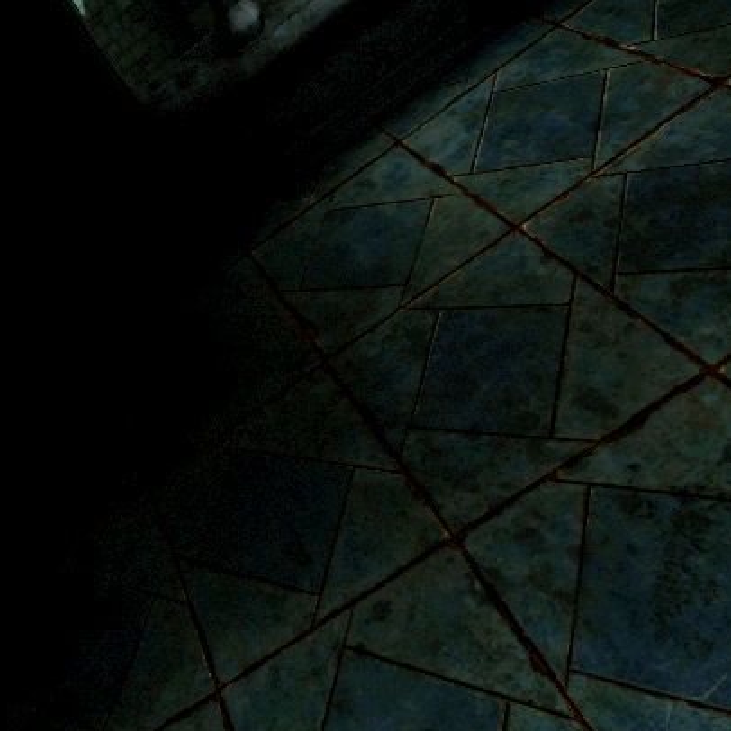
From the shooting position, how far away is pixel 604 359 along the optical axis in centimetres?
299

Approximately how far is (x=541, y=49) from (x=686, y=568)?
372 centimetres

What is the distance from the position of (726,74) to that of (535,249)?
1.49m

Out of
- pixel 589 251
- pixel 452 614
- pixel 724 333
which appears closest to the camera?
pixel 452 614

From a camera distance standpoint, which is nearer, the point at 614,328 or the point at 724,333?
the point at 724,333

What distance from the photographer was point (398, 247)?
12.8 feet

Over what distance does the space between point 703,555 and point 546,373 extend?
1.06 metres

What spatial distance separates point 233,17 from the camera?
3997 millimetres

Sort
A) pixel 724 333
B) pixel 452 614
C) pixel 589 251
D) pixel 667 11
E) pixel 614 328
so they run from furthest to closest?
pixel 667 11, pixel 589 251, pixel 614 328, pixel 724 333, pixel 452 614

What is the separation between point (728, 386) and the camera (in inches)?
107

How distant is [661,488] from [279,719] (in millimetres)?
1953

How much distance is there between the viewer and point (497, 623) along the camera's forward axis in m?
2.43

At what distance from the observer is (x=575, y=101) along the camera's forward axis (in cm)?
411

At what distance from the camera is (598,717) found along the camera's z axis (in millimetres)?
2142

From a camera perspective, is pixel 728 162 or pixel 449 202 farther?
pixel 449 202

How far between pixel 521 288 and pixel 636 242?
0.60m

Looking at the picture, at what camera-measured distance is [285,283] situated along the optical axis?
4.10 metres

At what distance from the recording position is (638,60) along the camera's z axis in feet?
13.5

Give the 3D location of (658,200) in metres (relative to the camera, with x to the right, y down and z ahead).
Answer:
(1.54, -0.85, 3.43)

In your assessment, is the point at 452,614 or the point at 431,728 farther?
the point at 452,614

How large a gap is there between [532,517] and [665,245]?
1.62 meters

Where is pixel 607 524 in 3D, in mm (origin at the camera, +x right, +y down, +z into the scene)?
(1015, 692, 2534)

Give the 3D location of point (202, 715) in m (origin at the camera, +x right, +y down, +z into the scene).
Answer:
(-0.79, 1.70, 2.55)
